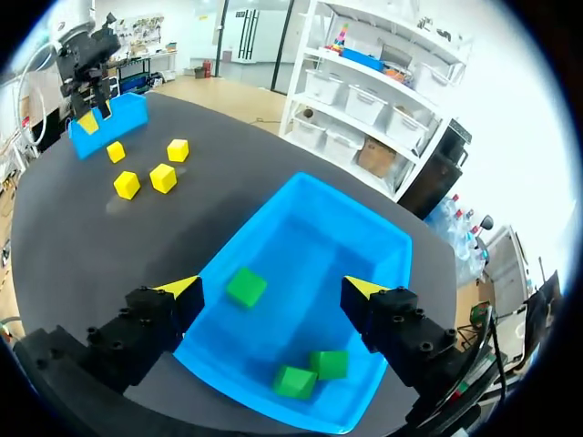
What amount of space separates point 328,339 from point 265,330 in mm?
70

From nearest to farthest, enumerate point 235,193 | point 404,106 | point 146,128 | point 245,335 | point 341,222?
point 245,335 → point 341,222 → point 235,193 → point 146,128 → point 404,106

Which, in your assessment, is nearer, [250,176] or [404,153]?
[250,176]

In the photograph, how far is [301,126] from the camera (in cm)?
143.6

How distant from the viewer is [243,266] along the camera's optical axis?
208mm

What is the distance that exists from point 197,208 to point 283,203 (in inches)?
4.94

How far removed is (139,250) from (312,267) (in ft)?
0.72

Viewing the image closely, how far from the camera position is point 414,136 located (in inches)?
39.04

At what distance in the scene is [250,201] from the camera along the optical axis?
0.28 m

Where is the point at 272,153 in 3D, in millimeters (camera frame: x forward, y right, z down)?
(370, -15, -118)

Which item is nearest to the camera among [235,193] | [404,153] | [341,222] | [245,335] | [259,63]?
[245,335]

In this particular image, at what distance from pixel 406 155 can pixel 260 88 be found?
2800mm

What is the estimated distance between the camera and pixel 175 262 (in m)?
0.20

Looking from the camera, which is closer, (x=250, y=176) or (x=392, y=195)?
(x=250, y=176)

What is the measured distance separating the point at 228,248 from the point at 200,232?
99 millimetres

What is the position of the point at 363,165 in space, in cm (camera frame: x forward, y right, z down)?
(147.3, 69.6, -40.0)

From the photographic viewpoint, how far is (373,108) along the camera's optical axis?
1050 millimetres

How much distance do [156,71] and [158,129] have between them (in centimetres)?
373.6

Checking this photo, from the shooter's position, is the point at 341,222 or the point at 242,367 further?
the point at 341,222

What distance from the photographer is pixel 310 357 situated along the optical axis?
155 mm

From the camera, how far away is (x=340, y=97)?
1.29 meters

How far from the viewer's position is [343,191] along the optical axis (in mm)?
337

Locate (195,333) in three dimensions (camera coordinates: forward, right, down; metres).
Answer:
(0.151, -0.085, 0.120)
